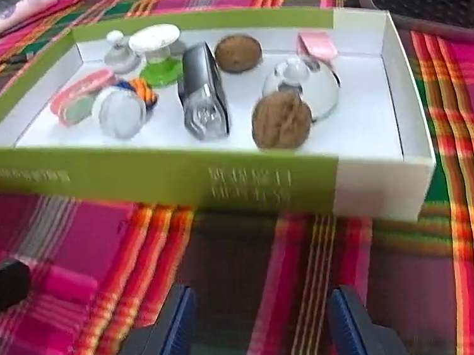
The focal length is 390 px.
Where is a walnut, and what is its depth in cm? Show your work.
Pixel: (281, 116)
Edge pixels: (252, 120), (312, 120)
Span in pixels = 312 - 252 = 60 px
Real span: about 2.8 cm
Distance from the camera = focal length * real span / span in pixels = 390 * 2.8 / 60 = 18.2 cm
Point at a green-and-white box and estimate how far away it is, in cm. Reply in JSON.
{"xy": [365, 159], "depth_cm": 13.7}
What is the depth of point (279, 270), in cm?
15.0
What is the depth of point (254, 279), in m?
0.148
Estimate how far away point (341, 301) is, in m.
0.109
